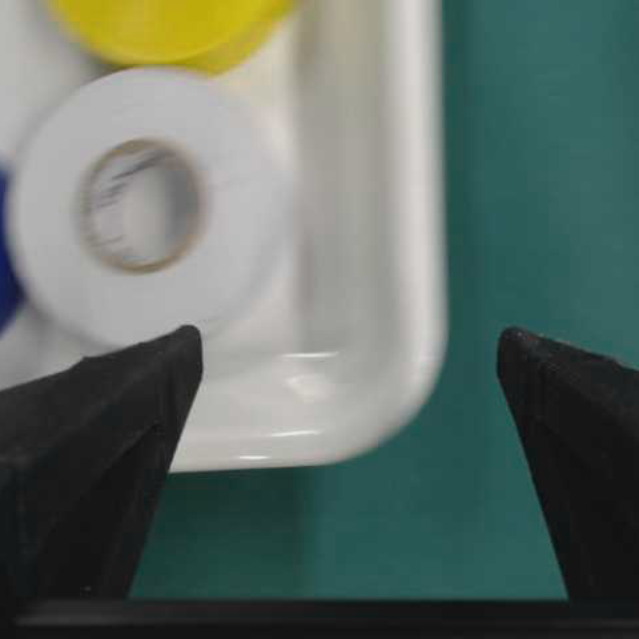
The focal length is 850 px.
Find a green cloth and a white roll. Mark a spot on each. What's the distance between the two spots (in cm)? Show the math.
Green cloth: at (603, 116), depth ≈ 22.8 cm
White roll: at (147, 207), depth ≈ 24.4 cm
Gap in the image plane ≈ 12.8 cm
Depth gap = 24.4 − 22.8 = 1.6 cm
Distance = √(gap in the image plane² + depth gap²) = √(12.8² + 1.6²) = 12.9 cm
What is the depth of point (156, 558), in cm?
24.1
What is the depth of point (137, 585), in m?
0.242
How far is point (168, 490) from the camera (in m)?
0.242
